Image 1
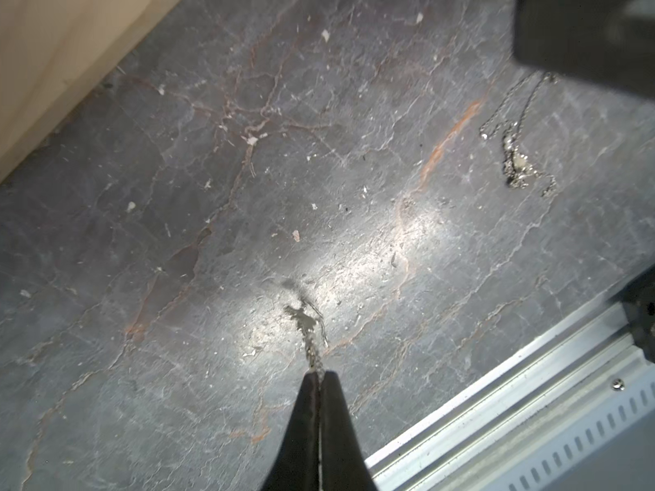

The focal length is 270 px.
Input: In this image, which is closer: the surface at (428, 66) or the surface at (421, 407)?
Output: surface at (428, 66)
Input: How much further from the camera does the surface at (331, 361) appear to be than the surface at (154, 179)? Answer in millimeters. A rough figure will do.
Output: 42
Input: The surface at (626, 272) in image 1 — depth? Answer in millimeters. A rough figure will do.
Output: 212
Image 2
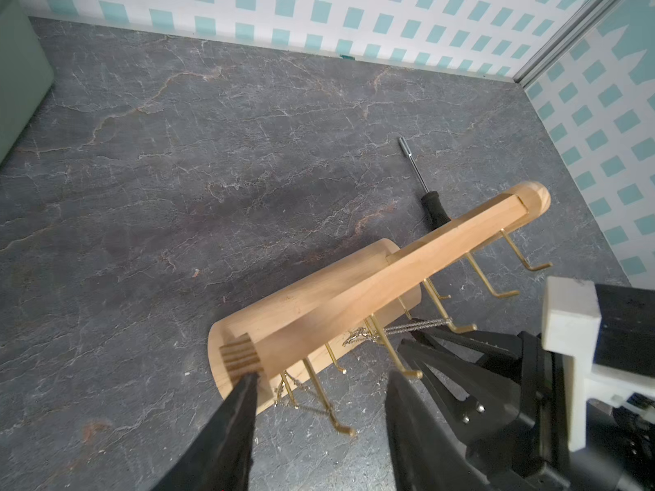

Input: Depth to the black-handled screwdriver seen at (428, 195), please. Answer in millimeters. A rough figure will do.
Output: 405
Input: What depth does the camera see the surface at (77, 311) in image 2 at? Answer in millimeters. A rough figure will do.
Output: 240
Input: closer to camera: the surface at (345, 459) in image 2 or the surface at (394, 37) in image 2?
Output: surface at (345, 459) in image 2
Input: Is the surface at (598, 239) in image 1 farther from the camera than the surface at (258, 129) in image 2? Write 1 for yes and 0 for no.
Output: 0
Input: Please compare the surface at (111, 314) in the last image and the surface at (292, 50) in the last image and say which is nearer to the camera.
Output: surface at (111, 314) in the last image
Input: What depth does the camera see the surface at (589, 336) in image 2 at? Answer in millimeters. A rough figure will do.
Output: 143
